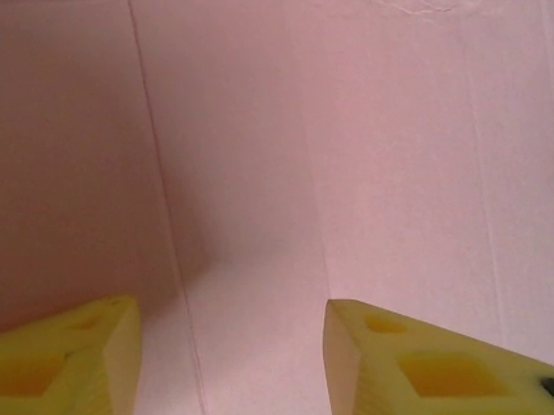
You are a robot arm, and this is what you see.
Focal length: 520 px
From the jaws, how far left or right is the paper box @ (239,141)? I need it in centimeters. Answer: Right: 0.2 cm.
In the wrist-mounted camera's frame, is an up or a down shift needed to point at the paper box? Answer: Up.
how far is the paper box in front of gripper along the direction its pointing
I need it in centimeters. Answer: 3.1 cm.
